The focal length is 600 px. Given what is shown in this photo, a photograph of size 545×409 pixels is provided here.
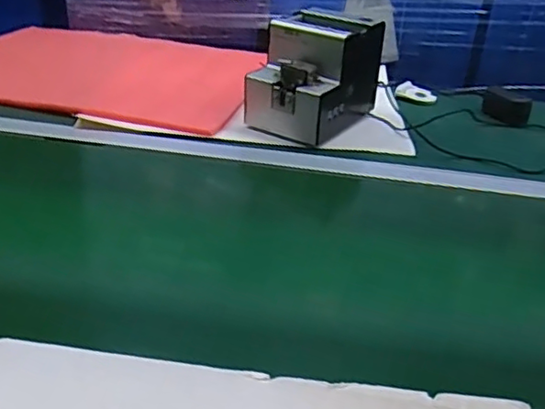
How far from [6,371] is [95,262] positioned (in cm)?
103.3

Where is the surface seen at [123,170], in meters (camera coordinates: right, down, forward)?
(-0.346, -0.080, 1.387)

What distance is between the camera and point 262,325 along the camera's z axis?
1.43m

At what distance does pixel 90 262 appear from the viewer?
4.737ft

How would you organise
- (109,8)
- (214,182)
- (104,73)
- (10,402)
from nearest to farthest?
(10,402) < (104,73) < (109,8) < (214,182)

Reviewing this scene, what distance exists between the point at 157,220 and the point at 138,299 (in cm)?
21.3

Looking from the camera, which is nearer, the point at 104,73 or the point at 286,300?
the point at 104,73

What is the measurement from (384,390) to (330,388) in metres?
0.04

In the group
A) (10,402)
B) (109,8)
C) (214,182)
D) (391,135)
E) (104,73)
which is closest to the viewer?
(10,402)

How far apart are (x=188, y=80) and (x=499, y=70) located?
610 mm

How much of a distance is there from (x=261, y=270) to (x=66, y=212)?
482mm

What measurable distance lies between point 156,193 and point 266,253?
0.29 meters

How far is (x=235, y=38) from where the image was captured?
1.22 meters

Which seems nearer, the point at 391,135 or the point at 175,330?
the point at 391,135

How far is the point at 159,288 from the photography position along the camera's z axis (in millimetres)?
1455

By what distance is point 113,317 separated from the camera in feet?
4.76

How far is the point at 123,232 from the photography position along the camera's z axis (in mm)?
1425

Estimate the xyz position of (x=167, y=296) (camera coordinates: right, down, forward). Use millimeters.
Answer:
(-256, 225, 1456)

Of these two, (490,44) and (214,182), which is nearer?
(490,44)

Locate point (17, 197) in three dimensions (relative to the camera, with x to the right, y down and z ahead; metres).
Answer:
(-0.600, -0.016, 1.412)

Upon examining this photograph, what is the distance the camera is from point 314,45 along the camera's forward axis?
824 mm

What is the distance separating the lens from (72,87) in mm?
1012

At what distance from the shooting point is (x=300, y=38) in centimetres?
83.2
